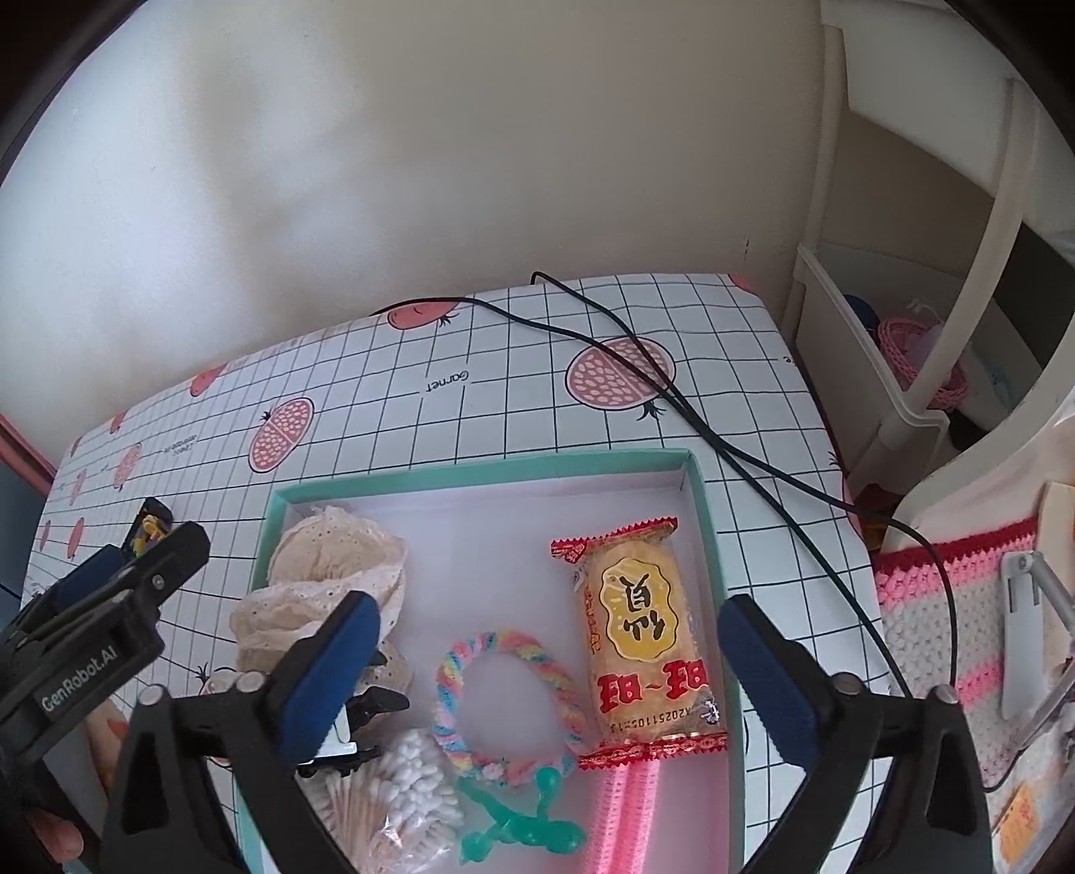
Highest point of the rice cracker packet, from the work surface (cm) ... 3.5
